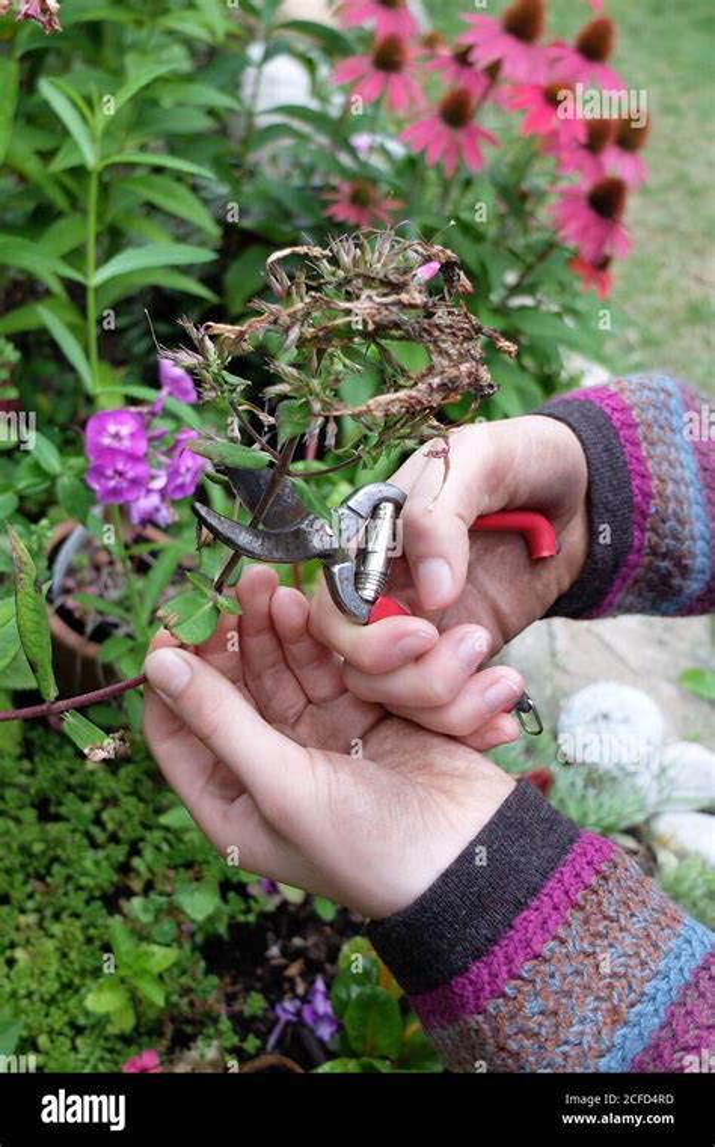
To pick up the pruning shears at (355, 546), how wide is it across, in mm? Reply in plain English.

From the image, the width of the pruning shears at (355, 546) is estimated at 59 millimeters.

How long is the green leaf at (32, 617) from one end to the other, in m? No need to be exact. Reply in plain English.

At full length, the green leaf at (32, 617) measures close to 0.08 meters.

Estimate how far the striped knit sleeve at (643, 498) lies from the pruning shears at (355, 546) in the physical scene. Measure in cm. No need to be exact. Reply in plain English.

A straight line from the pruning shears at (355, 546) to the striped knit sleeve at (643, 498) would be 25 centimeters long.

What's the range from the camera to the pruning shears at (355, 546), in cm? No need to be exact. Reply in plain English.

The camera is separated from the pruning shears at (355, 546) by 87 centimeters.

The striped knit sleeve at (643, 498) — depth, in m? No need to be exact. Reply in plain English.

Looking through the camera, the striped knit sleeve at (643, 498) is about 1.06 meters away.

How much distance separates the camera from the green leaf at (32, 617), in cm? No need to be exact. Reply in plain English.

The green leaf at (32, 617) appears at a camera distance of 82 centimeters.

